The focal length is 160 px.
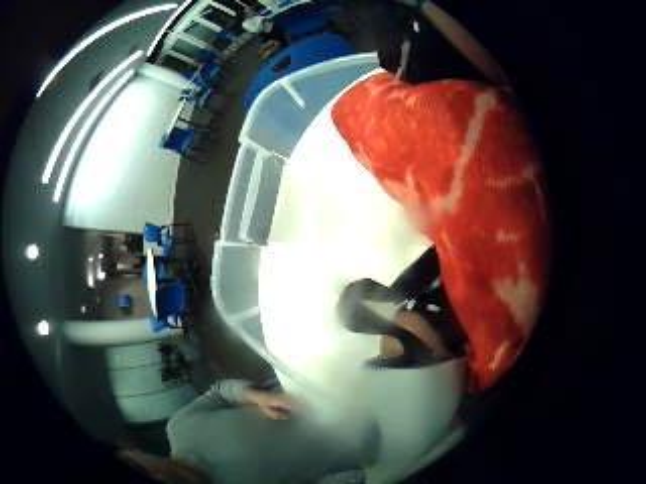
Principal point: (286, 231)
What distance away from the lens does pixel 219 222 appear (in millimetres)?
1690
